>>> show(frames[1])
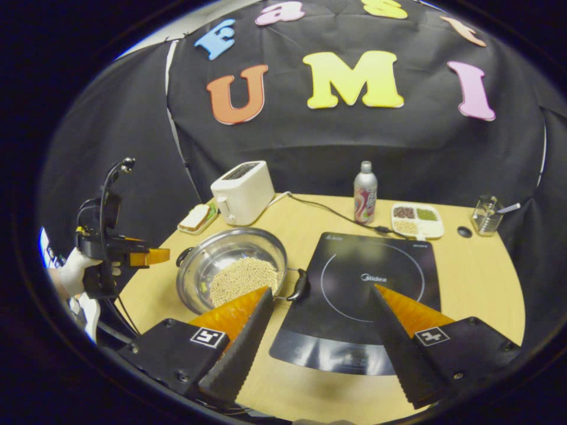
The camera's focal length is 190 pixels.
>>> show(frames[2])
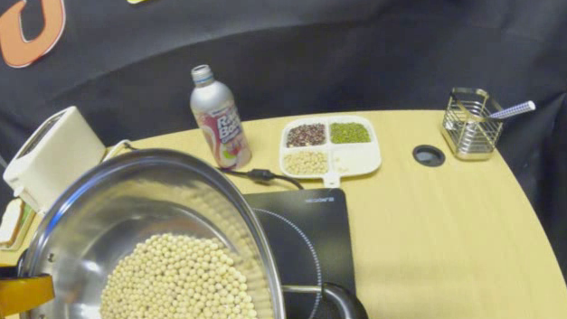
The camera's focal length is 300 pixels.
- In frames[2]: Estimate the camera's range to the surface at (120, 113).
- 687 millimeters
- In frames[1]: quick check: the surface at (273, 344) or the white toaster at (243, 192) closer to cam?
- The surface at (273, 344)
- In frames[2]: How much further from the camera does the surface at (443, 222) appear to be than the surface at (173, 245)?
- 83 millimeters
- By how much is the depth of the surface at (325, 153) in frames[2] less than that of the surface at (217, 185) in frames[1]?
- 132 millimeters
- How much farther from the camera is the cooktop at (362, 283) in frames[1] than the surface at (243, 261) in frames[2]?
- 99 millimeters
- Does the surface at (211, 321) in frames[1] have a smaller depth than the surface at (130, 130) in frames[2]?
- Yes
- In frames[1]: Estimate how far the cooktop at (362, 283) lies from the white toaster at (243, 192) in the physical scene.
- 430 millimeters
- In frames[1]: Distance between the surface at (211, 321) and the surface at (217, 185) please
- 542 millimeters
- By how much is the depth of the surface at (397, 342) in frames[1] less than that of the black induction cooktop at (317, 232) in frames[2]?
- 233 millimeters
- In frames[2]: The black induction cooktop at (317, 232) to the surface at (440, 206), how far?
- 173 millimeters
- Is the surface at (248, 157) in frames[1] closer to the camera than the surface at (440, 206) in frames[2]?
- No
